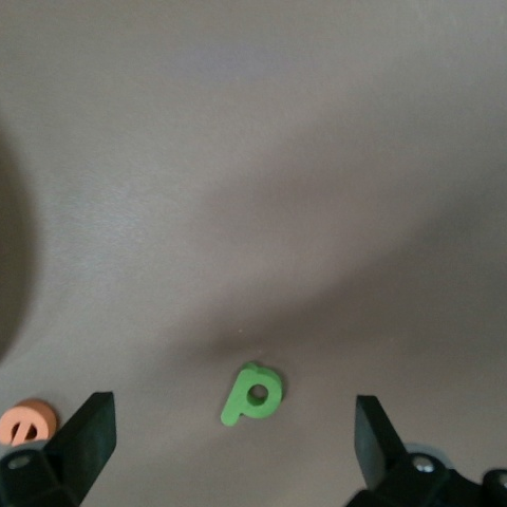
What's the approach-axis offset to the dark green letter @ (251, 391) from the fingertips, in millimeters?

42 millimeters

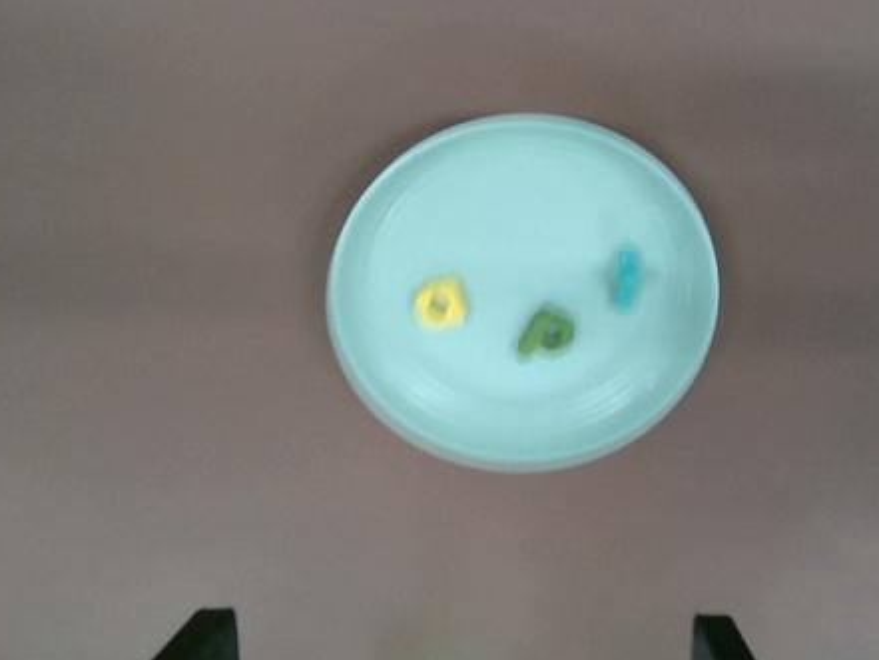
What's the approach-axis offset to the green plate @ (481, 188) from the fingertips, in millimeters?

234 millimeters

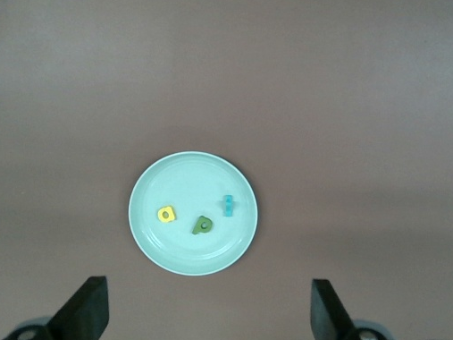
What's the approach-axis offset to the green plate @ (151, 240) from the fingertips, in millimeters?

383 millimeters

